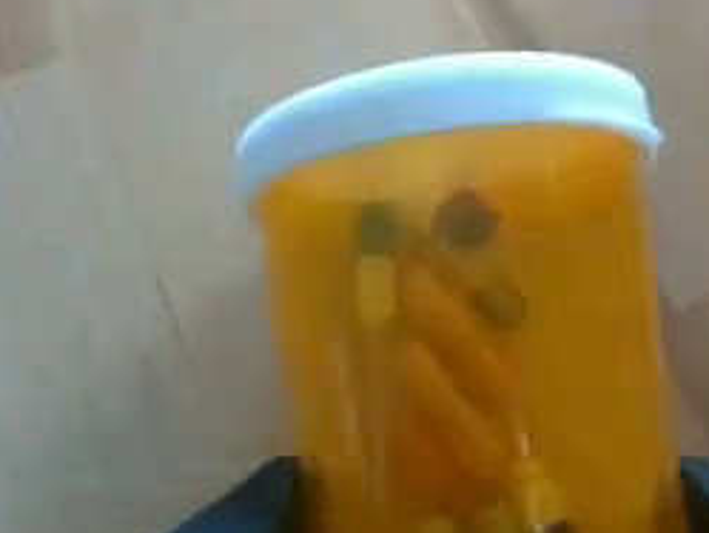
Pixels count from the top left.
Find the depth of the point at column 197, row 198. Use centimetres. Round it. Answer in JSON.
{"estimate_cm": 13}
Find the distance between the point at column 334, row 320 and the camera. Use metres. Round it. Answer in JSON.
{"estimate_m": 0.10}
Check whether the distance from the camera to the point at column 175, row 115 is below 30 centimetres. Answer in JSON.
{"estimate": true}
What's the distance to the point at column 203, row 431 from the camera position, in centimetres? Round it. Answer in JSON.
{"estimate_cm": 12}
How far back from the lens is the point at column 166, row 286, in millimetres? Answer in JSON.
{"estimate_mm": 129}
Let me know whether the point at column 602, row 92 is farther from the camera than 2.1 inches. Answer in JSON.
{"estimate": true}
